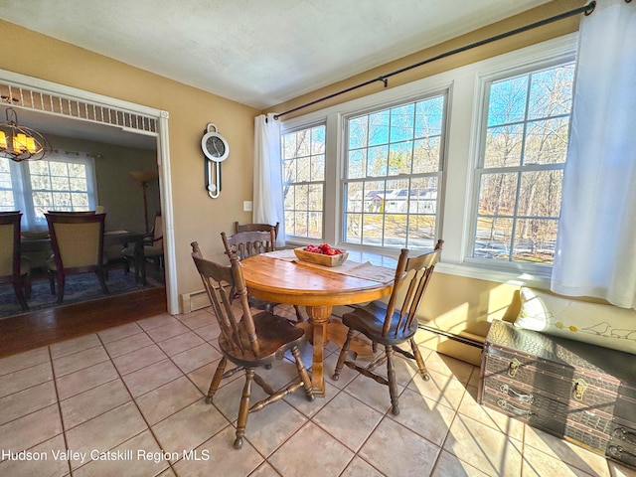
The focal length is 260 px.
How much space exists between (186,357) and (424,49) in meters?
3.04

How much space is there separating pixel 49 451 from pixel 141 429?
37cm

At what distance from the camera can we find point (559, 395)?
1.31 m

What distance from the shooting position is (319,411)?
4.79 ft

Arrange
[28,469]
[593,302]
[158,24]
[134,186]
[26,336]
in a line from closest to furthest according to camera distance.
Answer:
[28,469]
[593,302]
[158,24]
[26,336]
[134,186]

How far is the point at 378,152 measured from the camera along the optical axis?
95.5 inches

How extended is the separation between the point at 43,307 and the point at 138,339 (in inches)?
62.7

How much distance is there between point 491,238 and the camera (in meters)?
1.90

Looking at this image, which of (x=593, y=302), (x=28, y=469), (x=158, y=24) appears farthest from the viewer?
(x=158, y=24)

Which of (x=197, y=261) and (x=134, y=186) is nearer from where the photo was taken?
(x=197, y=261)

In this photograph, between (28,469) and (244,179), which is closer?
(28,469)

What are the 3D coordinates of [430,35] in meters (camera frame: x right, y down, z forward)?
(0.83, -1.50, 1.89)

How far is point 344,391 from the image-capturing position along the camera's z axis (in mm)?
1631

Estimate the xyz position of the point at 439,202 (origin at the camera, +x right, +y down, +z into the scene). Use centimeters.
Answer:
(99, -29, 208)

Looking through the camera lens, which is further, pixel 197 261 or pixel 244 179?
pixel 244 179

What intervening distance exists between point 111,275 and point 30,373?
2.82m

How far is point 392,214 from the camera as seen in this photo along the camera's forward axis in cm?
238

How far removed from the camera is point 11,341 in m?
2.12

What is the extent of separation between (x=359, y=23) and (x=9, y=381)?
3.34 meters

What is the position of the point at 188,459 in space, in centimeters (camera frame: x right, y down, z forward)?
(-60, 102, 118)

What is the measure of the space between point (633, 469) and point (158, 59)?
3.99m

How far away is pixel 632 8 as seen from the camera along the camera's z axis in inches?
49.9

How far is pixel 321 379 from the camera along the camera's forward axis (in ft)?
5.19
